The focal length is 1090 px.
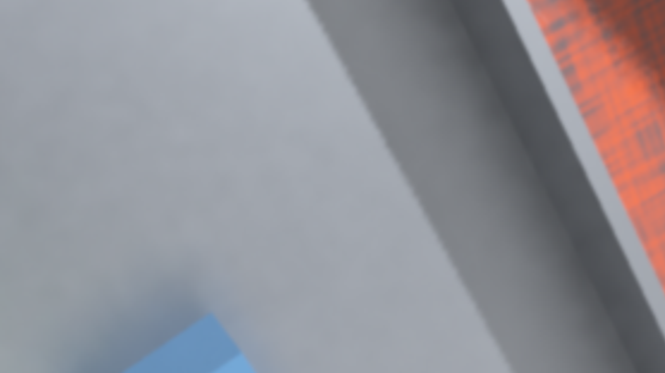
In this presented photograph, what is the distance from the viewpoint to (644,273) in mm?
171

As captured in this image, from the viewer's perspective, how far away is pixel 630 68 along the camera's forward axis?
0.606ft

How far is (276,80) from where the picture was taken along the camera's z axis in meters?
0.160

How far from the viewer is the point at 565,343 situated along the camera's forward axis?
19.0cm

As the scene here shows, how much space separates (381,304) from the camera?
175 millimetres

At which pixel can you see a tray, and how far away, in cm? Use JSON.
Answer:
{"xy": [53, 225], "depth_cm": 15.3}
